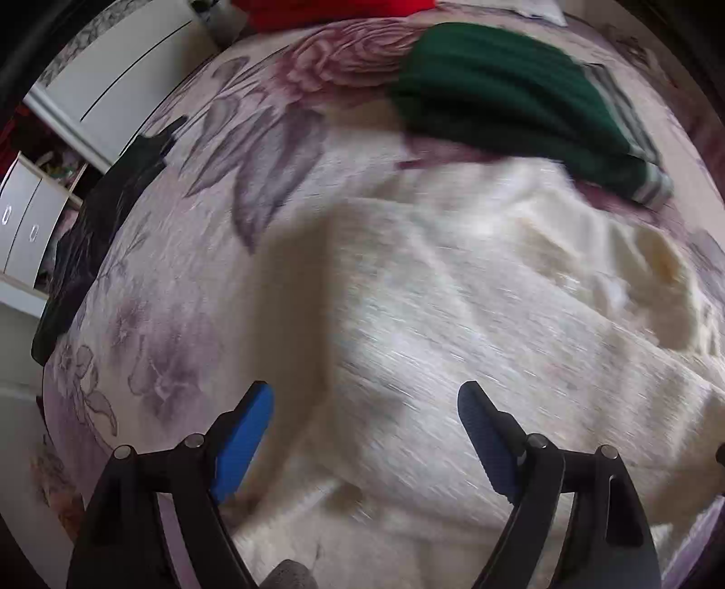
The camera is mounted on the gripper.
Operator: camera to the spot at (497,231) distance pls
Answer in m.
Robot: 0.255 m
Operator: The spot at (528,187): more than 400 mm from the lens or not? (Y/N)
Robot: N
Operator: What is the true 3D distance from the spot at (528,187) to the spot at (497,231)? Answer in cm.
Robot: 8.0 cm
